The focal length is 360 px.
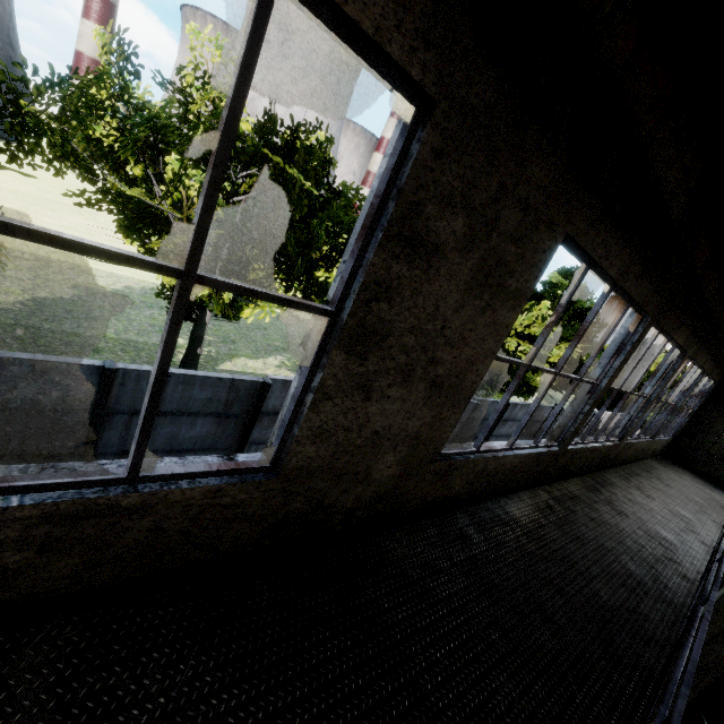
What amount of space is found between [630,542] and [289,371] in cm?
1505

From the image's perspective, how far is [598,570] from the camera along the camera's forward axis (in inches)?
204

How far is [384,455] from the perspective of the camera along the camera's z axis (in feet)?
11.2

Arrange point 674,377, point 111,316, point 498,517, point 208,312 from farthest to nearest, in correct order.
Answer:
point 111,316 > point 208,312 > point 674,377 > point 498,517

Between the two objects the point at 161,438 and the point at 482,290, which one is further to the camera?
the point at 161,438

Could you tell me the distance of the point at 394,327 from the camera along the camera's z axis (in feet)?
8.70

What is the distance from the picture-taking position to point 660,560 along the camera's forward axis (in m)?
6.27

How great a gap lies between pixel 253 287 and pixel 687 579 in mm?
8299

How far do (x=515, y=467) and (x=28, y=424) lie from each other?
7.78 meters

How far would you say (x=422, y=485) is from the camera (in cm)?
416

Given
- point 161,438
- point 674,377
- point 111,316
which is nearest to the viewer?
point 161,438

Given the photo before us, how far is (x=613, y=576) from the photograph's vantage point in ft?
17.0

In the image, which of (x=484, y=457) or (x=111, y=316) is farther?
(x=111, y=316)

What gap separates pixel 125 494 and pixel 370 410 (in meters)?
1.72

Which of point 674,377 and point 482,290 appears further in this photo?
point 674,377

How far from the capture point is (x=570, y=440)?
261 inches

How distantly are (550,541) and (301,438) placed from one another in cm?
468

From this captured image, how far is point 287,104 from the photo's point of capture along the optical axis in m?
60.4

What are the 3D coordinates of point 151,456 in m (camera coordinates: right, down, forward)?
(-4.28, 1.92, 7.34)

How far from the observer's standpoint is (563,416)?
6562 millimetres

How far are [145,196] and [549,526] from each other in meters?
12.1

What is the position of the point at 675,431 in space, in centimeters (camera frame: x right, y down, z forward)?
(1272, 282, 1467)

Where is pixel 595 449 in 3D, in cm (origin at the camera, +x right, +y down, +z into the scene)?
(521, 195, 807)
